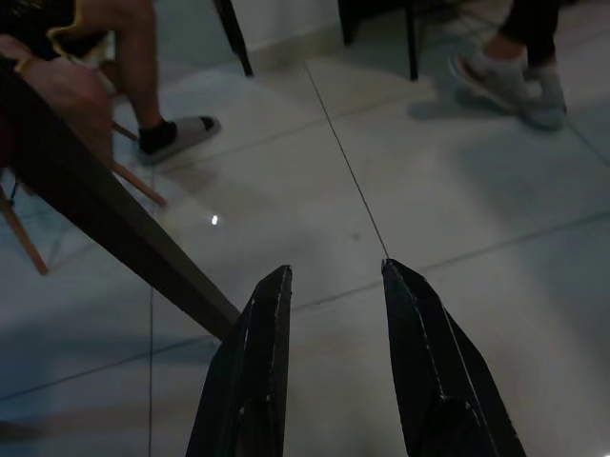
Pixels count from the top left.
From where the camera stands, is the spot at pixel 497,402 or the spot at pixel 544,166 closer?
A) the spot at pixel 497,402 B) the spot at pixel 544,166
A
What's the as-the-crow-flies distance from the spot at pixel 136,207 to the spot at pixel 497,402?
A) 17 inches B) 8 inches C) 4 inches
A
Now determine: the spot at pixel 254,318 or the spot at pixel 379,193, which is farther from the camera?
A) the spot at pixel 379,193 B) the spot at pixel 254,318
A
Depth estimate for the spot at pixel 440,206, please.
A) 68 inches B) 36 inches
B
